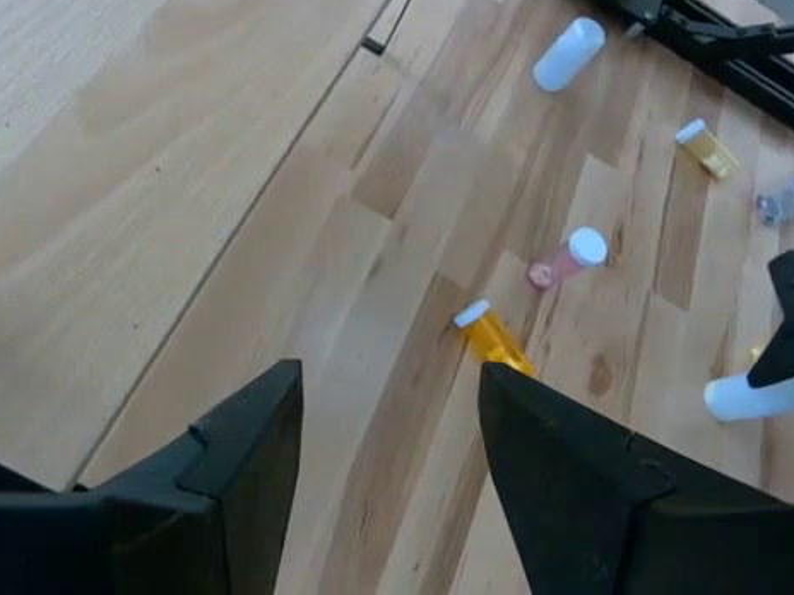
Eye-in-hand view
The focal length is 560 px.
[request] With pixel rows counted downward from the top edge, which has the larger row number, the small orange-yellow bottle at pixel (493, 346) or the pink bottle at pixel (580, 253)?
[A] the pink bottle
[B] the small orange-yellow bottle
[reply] [B]
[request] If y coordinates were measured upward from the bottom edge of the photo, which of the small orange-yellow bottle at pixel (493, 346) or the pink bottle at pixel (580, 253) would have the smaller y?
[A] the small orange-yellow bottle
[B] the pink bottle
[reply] [A]
